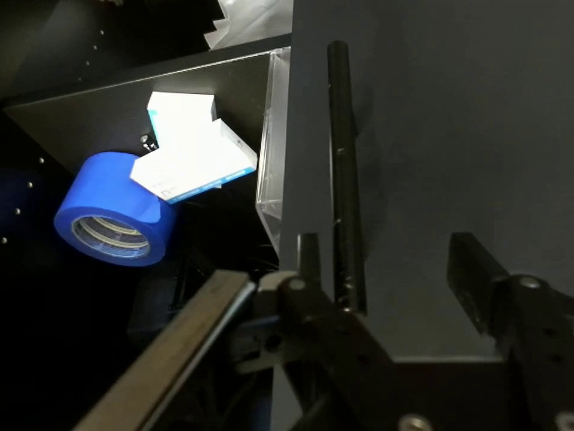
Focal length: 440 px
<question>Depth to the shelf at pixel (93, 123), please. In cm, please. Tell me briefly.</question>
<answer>From the viewpoint of this photo, the shelf at pixel (93, 123) is 44.1 centimetres away.</answer>
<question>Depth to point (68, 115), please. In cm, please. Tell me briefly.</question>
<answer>From the viewpoint of this photo, point (68, 115) is 43.7 centimetres away.</answer>
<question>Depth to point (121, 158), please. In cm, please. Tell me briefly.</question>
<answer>From the viewpoint of this photo, point (121, 158) is 46.4 centimetres away.</answer>
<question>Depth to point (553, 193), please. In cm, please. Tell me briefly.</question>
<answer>From the viewpoint of this photo, point (553, 193) is 19.6 centimetres away.</answer>
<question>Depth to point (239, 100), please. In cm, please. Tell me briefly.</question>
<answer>From the viewpoint of this photo, point (239, 100) is 40.5 centimetres away.</answer>
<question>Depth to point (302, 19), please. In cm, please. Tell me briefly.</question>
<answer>From the viewpoint of this photo, point (302, 19) is 31.5 centimetres away.</answer>
